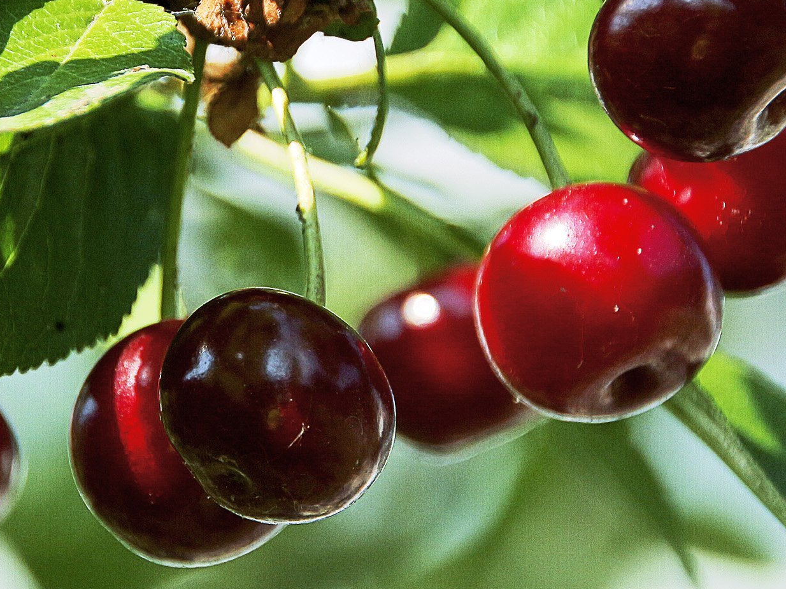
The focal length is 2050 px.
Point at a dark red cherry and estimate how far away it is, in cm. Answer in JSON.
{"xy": [714, 43], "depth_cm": 16.0}
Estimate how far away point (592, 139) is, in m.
0.231
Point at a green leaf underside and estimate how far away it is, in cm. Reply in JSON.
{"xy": [17, 239], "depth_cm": 19.0}
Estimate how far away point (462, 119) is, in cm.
23.3
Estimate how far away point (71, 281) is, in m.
0.197
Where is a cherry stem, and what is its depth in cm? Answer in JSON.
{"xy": [181, 179], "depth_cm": 19.0}
